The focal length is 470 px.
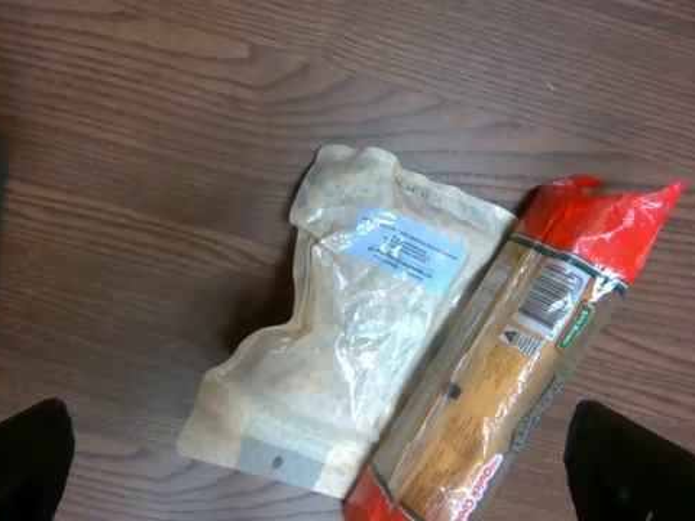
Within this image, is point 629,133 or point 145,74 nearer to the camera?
point 145,74

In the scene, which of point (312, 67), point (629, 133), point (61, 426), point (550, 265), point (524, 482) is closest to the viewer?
point (61, 426)

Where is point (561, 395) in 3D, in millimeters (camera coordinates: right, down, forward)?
(153, 98, 350)

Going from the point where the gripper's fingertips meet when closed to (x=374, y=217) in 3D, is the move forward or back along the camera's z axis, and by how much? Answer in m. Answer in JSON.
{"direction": "forward", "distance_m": 0.190}

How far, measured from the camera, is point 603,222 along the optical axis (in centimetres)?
27.8

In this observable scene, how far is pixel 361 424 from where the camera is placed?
1.010ft

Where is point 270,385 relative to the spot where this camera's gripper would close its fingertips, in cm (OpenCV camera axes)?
(-3.9, 4.2, 18.8)

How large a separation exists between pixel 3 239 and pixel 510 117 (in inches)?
13.84

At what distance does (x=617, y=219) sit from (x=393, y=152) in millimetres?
138

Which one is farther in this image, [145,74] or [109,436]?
[109,436]

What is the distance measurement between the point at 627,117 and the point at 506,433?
0.226 meters

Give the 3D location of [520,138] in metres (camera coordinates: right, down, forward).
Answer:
(0.116, -0.082, 0.326)

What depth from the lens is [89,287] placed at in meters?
0.308

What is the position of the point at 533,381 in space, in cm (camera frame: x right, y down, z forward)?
(10.7, 7.0, 28.1)

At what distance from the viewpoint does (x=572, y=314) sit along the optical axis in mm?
278

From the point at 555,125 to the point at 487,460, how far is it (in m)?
0.221

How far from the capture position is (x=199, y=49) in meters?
0.298

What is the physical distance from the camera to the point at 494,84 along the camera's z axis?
0.320 m

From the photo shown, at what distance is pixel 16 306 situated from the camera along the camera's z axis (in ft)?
1.001

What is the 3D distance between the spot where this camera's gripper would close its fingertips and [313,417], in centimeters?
21.1

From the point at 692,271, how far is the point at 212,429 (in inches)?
13.72

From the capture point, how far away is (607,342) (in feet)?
1.144

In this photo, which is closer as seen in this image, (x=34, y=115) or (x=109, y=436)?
(x=34, y=115)

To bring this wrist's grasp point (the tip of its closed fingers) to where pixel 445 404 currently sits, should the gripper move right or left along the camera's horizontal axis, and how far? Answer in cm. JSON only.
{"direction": "right", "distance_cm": 6.7}

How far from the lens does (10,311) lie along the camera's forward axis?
1.001 feet

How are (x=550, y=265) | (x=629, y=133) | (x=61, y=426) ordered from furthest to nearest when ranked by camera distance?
(x=629, y=133) > (x=550, y=265) > (x=61, y=426)

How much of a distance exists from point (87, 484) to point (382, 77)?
0.353 m
